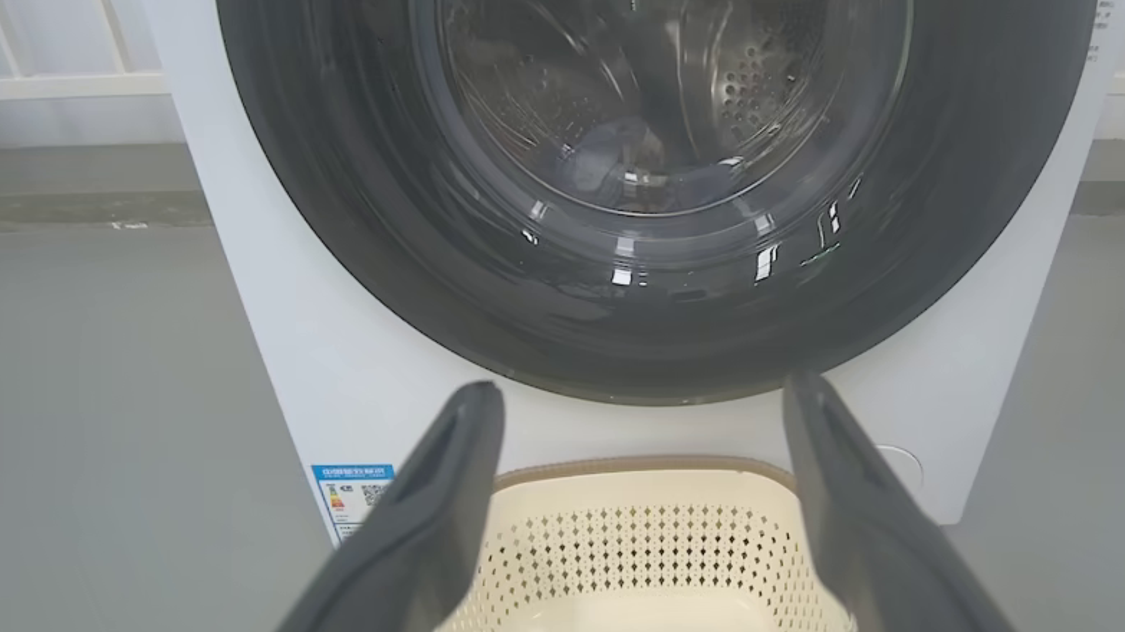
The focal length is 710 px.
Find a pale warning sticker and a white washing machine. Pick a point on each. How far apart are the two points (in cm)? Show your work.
Pale warning sticker: at (354, 483), depth ≈ 58.3 cm
White washing machine: at (641, 52), depth ≈ 44.8 cm
Offset in the image plane ≈ 40.0 cm
Depth offset = 58.3 − 44.8 = 13.5 cm
Distance = √(offset in the image plane² + depth offset²) = √(40.0² + 13.5²) = 42.2 cm
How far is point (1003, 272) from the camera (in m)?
0.515
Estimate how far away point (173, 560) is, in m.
0.640
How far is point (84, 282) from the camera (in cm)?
104.3
